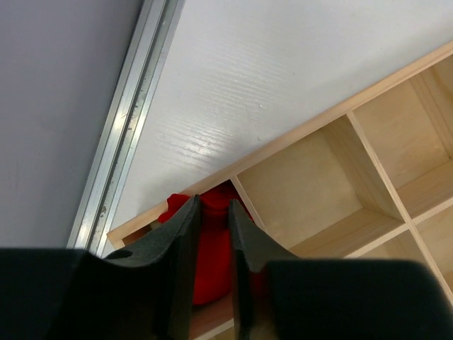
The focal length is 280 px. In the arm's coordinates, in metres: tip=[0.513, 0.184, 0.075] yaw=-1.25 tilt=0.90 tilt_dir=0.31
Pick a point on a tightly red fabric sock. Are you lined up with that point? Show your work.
Tightly red fabric sock: at (213, 274)
Going straight down, the gripper lands at: (214, 204)
Offset right in the picture ≈ -0.001 m
Offset up in the picture ≈ -0.043 m
Picture right, in the arm's axes = (cos(yaw), sin(yaw)) = (cos(-1.25), sin(-1.25)) = (0.315, -0.949)
Picture up, in the arm's axes = (-sin(yaw), cos(yaw)) = (0.949, 0.315)
Move = offset right · picture right + offset up · picture up = -0.001 · (0.315, -0.949) + (-0.043) · (0.949, 0.315) = (-0.041, -0.013) m
New position = tip + move = (0.513, 0.184) + (-0.041, -0.013) = (0.472, 0.171) m
Length of the move = √((-0.041)² + (-0.013)²) = 0.043 m
Lined up (within 0.02 m)? 0.043 ≥ 0.02, so no
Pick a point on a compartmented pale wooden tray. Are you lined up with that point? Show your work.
Compartmented pale wooden tray: at (356, 183)
Going straight down, the gripper lands at: (214, 204)
Offset right in the picture ≈ 0.098 m
Offset up in the picture ≈ 0.011 m
Picture right, in the arm's axes = (cos(yaw), sin(yaw)) = (cos(-1.25), sin(-1.25)) = (0.315, -0.949)
Picture up, in the arm's axes = (-sin(yaw), cos(yaw)) = (0.949, 0.315)
Move = offset right · picture right + offset up · picture up = 0.098 · (0.315, -0.949) + 0.011 · (0.949, 0.315) = (0.041, -0.090) m
New position = tip + move = (0.513, 0.184) + (0.041, -0.090) = (0.554, 0.094) m
Length of the move = √(0.041² + (-0.090)²) = 0.099 m
Lined up (within 0.02 m)? 0.099 ≥ 0.02, so no
